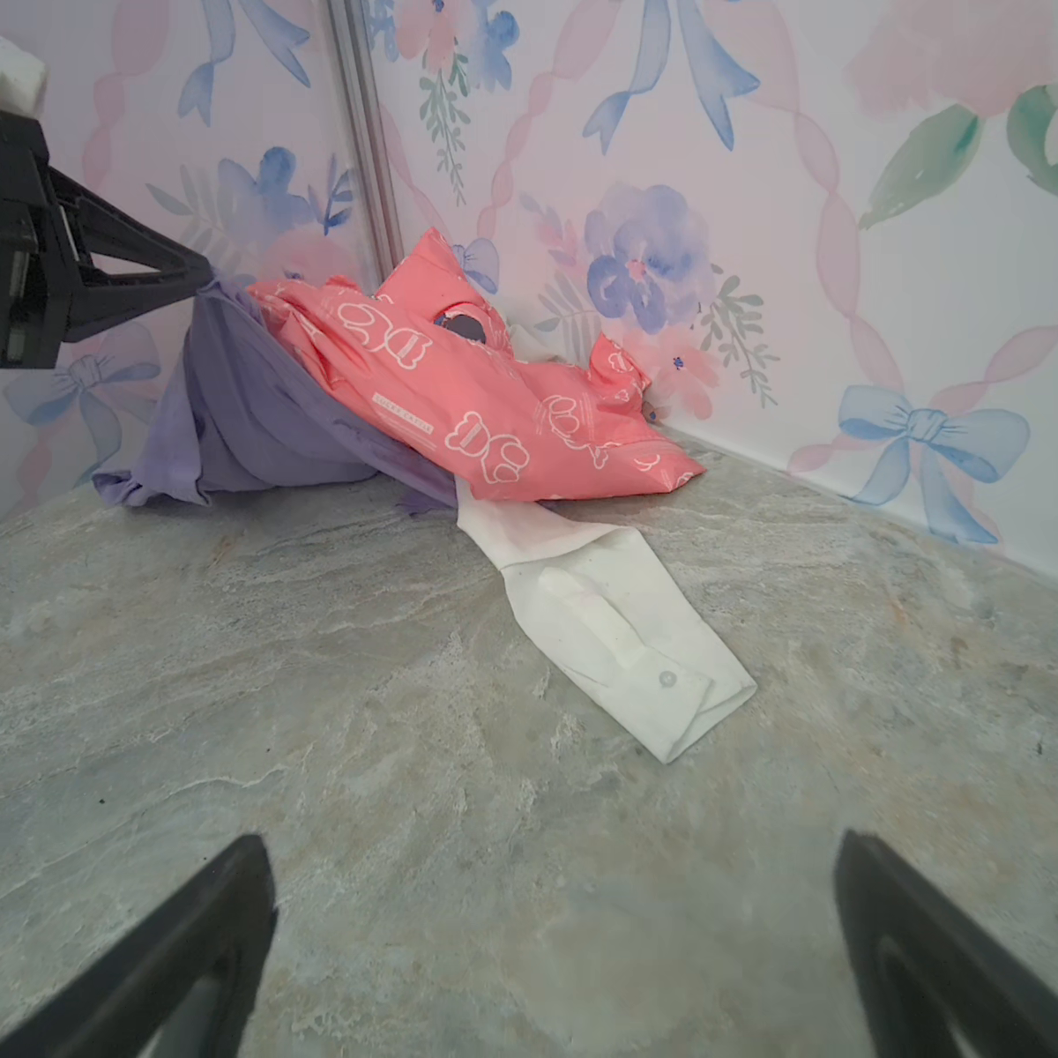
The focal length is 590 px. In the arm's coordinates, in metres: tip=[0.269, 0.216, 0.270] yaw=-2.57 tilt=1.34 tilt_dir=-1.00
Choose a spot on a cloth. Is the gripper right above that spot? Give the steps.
Cloth: pixel (249, 413)
Going straight down, the gripper lands: below the picture
Offset right in the picture ≈ -0.225 m
Offset up in the picture ≈ 0.356 m
Picture right, in the arm's axes = (cos(yaw), sin(yaw)) = (cos(-2.57), sin(-2.57)) = (-0.841, -0.541)
Picture up, in the arm's axes = (-sin(yaw), cos(yaw)) = (0.541, -0.841)
Move = offset right × picture right + offset up × picture up = -0.225 × (-0.841, -0.541) + 0.356 × (0.541, -0.841) = (0.382, -0.178) m
Goal = tip + move = (0.269, 0.216) + (0.382, -0.178) = (0.651, 0.038) m
Distance to move = √(0.382² + (-0.178)²) = 0.421 m
Lined up (within 0.02 m)? 0.421 ≥ 0.02, so no
